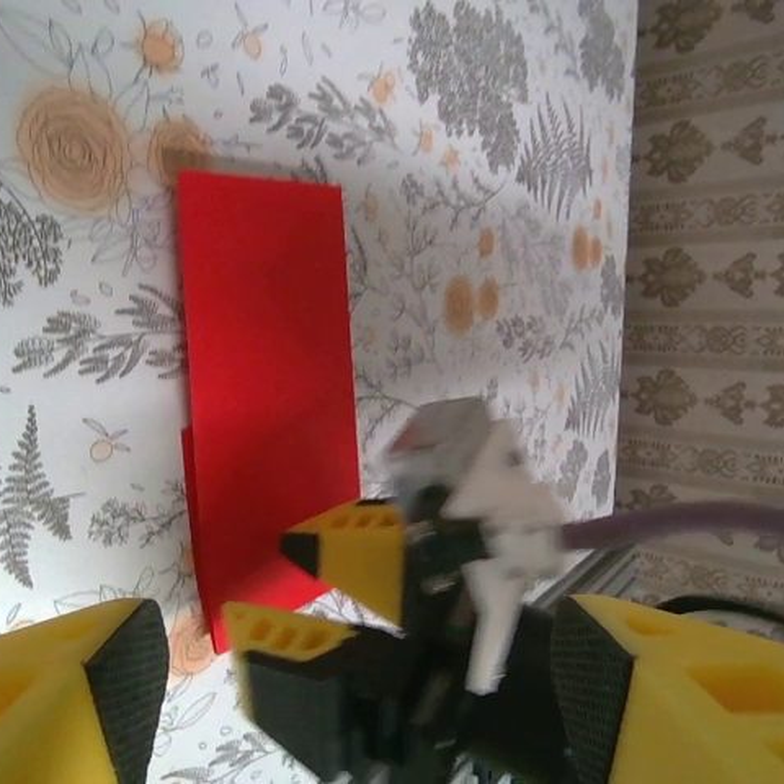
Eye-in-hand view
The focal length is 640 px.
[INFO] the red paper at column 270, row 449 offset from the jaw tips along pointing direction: 17 centimeters.
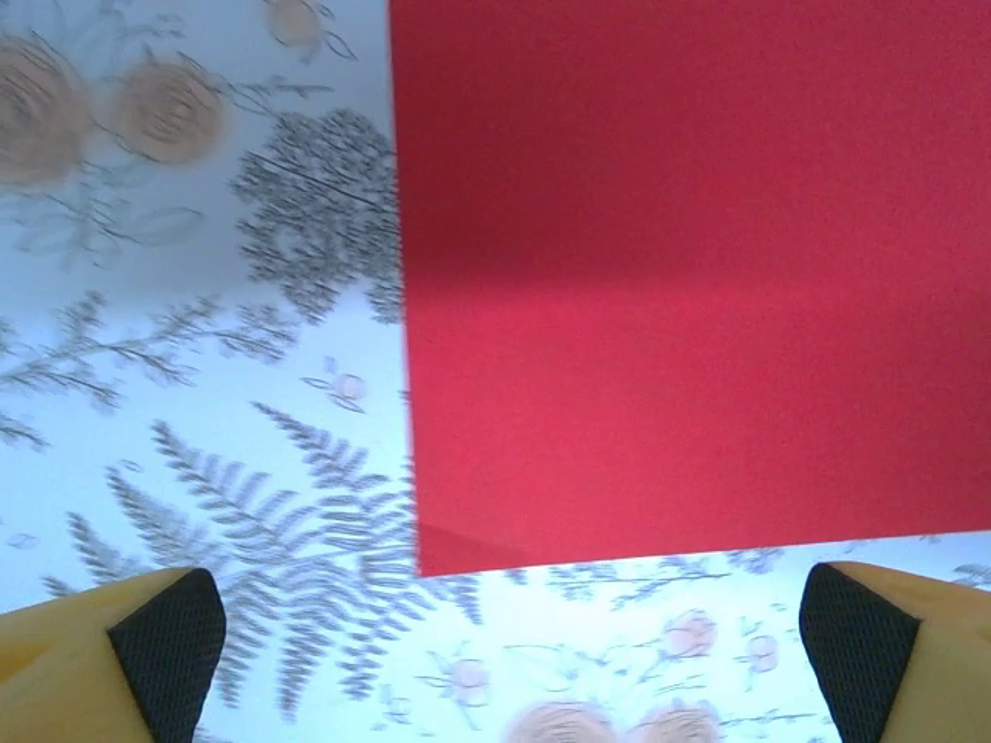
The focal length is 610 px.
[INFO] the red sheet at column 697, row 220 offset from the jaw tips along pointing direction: 11 centimeters.
